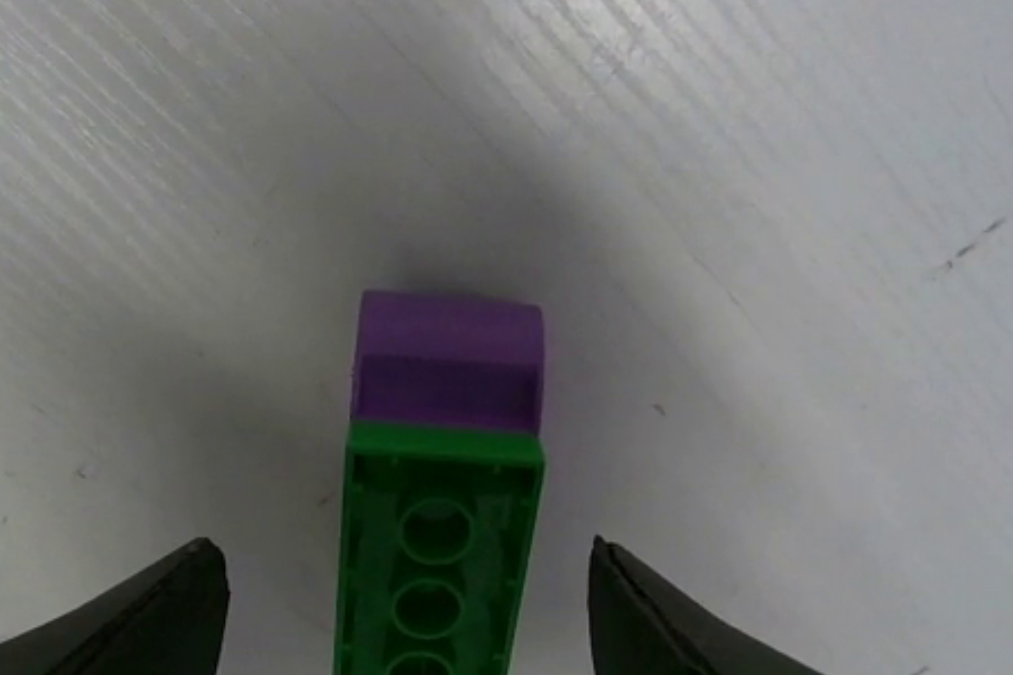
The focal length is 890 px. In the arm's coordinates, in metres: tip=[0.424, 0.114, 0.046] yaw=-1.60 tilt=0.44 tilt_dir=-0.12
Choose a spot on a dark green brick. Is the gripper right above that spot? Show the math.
Dark green brick: pixel (436, 585)
Going straight down, the gripper lands at: (405, 558)
Offset right in the image: about 0.005 m
Offset up in the image: about -0.006 m
Image right, in the arm's axes = (cos(yaw), sin(yaw)) = (cos(-1.60), sin(-1.60)) = (-0.029, -1.000)
Image up, in the arm's axes = (-sin(yaw), cos(yaw)) = (1.000, -0.029)
Move = offset right * image right + offset up * image up = 0.005 * (-0.029, -1.000) + (-0.006) * (1.000, -0.029) = (-0.006, -0.005) m
New position = tip + move = (0.424, 0.114) + (-0.006, -0.005) = (0.418, 0.109) m
Length of the move = sqrt((-0.006)^2 + (-0.005)^2) = 0.008 m
Lined up (within 0.02 m)? 0.008 < 0.02, so yes
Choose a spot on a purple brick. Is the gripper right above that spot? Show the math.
Purple brick: pixel (447, 357)
Going straight down, the gripper lands at: (405, 558)
Offset right in the image: about 0.007 m
Offset up in the image: about 0.032 m
Image right, in the arm's axes = (cos(yaw), sin(yaw)) = (cos(-1.60), sin(-1.60)) = (-0.029, -1.000)
Image up, in the arm's axes = (-sin(yaw), cos(yaw)) = (1.000, -0.029)
Move = offset right * image right + offset up * image up = 0.007 * (-0.029, -1.000) + 0.032 * (1.000, -0.029) = (0.032, -0.008) m
New position = tip + move = (0.424, 0.114) + (0.032, -0.008) = (0.456, 0.106) m
Length of the move = sqrt(0.032^2 + (-0.008)^2) = 0.033 m
Lined up (within 0.02 m)? 0.033 >= 0.02, so no
